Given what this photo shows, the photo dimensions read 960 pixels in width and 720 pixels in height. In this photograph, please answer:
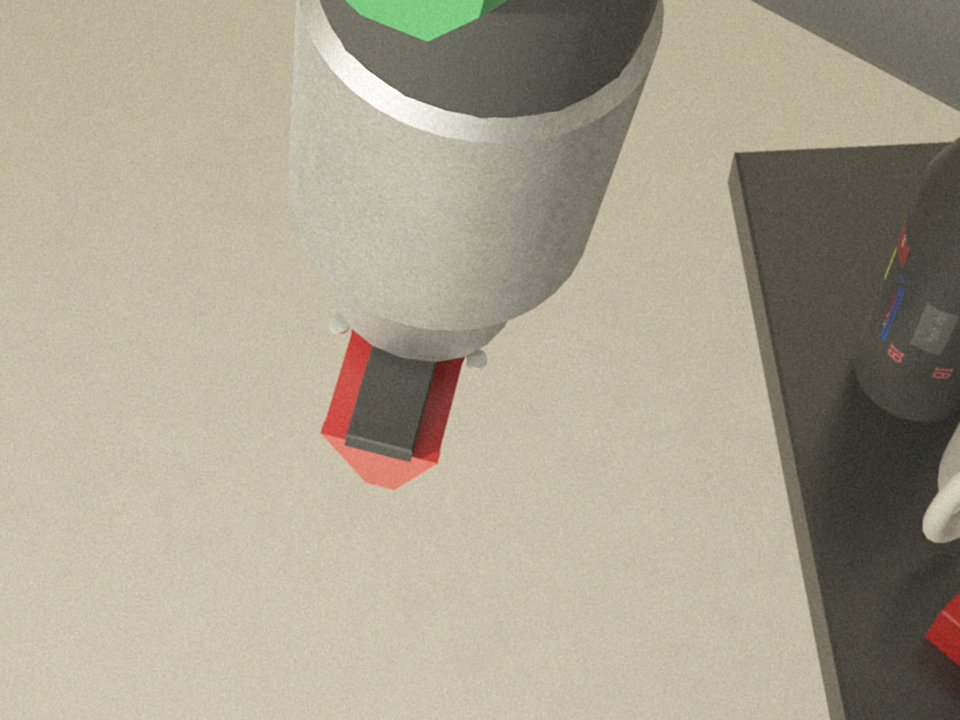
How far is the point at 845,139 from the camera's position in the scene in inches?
80.04

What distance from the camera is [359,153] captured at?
285 mm

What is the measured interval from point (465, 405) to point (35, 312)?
519mm

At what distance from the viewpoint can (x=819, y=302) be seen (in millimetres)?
812

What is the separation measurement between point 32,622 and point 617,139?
1.503m

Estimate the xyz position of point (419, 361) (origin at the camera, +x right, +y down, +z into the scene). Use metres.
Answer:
(-0.014, 0.000, 0.365)

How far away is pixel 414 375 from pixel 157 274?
1.597 m

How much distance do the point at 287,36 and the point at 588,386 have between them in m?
0.655

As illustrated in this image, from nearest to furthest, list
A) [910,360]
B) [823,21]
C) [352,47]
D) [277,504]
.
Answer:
[823,21], [352,47], [910,360], [277,504]

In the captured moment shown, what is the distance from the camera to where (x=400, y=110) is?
0.269 meters

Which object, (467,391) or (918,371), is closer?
(918,371)

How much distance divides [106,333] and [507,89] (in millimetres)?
1666

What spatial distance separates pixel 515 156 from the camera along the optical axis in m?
0.274

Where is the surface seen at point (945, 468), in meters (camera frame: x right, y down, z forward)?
(0.216, 0.050, 0.746)

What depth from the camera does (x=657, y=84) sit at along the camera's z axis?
2079 mm

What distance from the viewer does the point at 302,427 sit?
180.5 cm

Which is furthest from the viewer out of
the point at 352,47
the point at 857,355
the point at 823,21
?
the point at 857,355

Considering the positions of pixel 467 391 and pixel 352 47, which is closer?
pixel 352 47

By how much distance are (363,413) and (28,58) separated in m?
1.869

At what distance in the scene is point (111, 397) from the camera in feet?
5.983

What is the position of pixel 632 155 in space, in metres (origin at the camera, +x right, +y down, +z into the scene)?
(0.191, -0.256, 2.016)

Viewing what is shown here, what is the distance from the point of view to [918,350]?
729 millimetres
